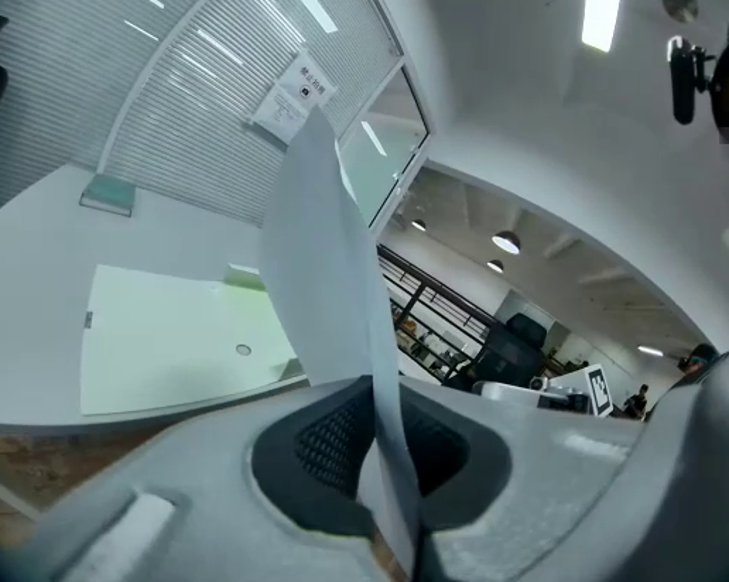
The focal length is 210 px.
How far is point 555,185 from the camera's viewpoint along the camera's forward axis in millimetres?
1477

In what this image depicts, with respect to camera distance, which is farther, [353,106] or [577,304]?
[577,304]

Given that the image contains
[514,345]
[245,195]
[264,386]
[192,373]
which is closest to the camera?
[192,373]

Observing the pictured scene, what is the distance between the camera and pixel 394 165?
6.644 ft

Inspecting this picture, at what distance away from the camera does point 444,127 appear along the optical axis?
1963 millimetres

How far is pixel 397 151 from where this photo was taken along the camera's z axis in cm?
192.5

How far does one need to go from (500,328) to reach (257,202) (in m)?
2.066

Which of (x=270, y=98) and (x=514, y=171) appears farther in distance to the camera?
(x=514, y=171)

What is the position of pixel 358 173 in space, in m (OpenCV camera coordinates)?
(-0.071, -1.096, 1.806)

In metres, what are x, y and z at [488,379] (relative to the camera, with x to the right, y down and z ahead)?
(1.025, 0.766, 1.580)

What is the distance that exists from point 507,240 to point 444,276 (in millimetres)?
3214

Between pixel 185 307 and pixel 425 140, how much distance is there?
254.5cm

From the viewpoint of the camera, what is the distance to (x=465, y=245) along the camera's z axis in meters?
5.853

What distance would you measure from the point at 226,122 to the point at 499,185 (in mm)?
2282

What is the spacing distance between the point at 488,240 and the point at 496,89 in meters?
4.424

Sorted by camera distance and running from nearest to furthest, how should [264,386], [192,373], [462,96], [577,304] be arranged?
[192,373], [264,386], [462,96], [577,304]

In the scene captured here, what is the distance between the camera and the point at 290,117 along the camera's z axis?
0.955m

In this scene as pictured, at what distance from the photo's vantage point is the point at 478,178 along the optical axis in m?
1.857

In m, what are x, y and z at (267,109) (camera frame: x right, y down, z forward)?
(-0.528, -0.934, 0.844)

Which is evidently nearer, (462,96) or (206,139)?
(206,139)

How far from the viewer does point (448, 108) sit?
5.875 ft

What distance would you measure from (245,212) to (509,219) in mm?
5942

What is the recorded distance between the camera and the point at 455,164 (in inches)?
77.16
